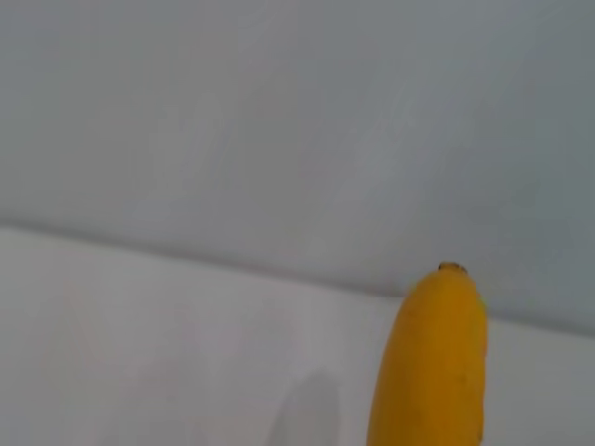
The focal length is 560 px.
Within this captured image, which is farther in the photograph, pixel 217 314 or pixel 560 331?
pixel 560 331

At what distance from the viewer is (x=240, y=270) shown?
1.374 feet

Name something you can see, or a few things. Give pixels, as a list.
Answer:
- banana [431,361]

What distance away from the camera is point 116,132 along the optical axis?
1.032 ft

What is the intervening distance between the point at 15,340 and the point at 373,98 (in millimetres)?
236

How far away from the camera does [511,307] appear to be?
0.488 metres

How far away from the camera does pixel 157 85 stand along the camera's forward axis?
0.970ft

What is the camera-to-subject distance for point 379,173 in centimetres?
35.7

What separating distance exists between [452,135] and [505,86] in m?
0.039

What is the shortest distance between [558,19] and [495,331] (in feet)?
0.897

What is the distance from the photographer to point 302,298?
423 millimetres

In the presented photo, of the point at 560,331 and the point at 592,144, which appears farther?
the point at 560,331

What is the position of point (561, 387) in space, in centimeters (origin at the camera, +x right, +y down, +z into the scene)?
(21.1, 12.7, 44.7)

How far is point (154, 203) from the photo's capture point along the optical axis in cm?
35.8

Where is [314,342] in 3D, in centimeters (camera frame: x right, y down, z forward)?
(1.6, 8.1, 39.0)

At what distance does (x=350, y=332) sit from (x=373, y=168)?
12.8 cm

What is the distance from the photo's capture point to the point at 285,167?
346 millimetres
